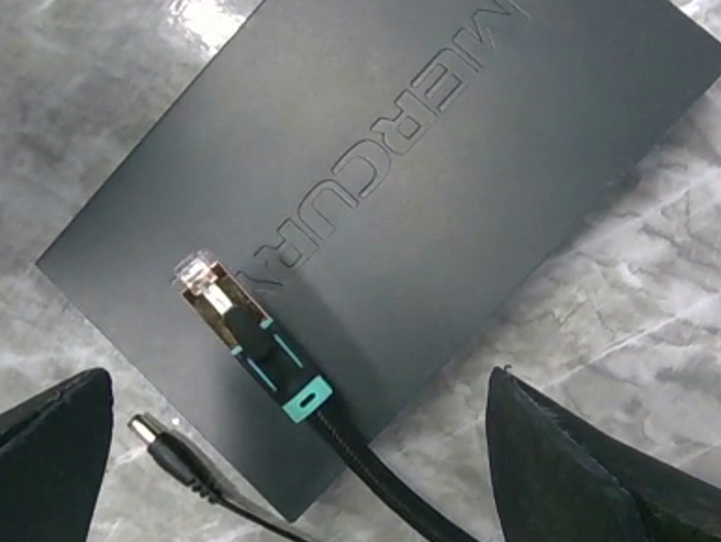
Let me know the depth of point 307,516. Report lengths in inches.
Roughly 8.2 in.
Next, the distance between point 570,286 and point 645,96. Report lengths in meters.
It's about 0.053 m.
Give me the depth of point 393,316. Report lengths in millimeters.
Maybe 185 mm.
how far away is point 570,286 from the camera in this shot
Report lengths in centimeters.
The camera is 20.5 cm from point 570,286.
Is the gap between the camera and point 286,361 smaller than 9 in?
yes
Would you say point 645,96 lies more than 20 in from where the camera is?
no
